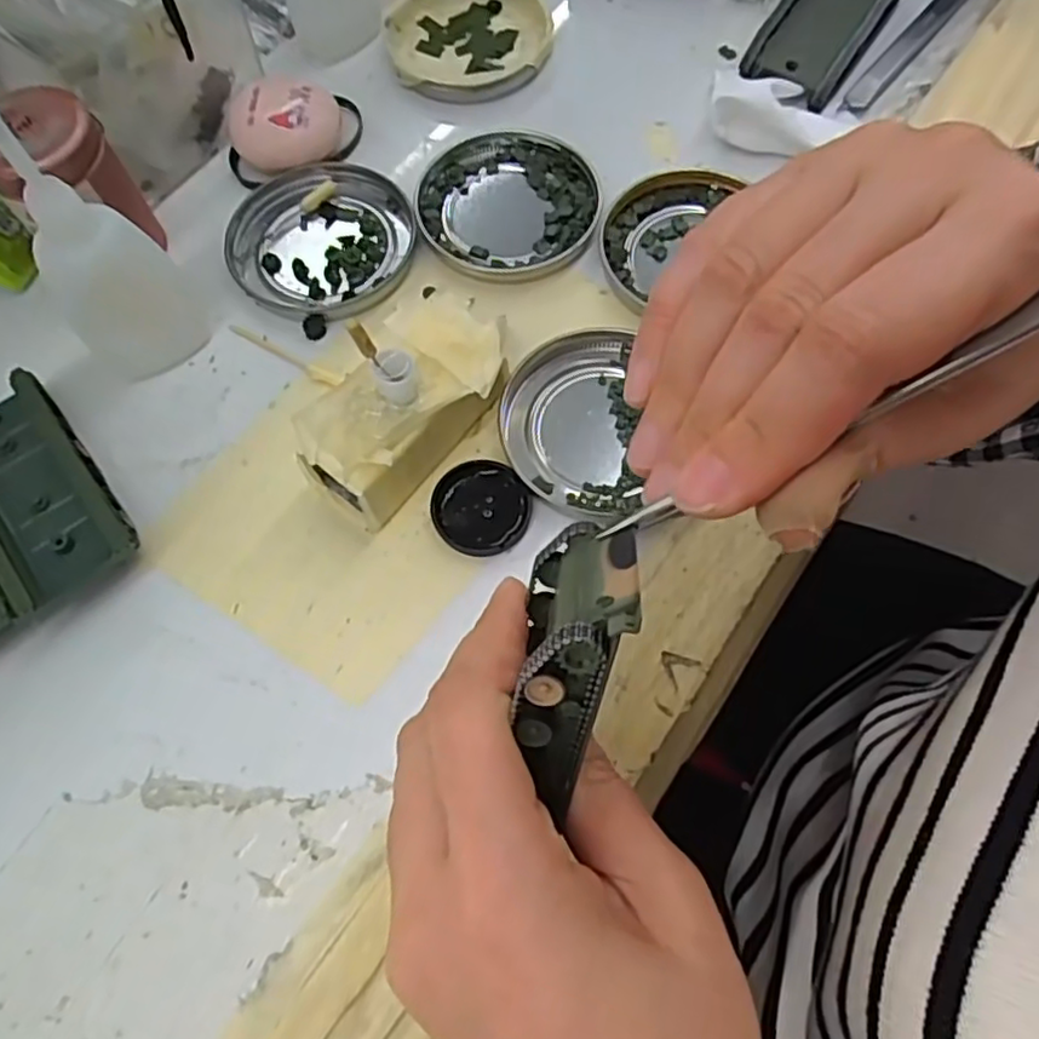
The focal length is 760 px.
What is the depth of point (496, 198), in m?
0.329
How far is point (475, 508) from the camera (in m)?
0.277
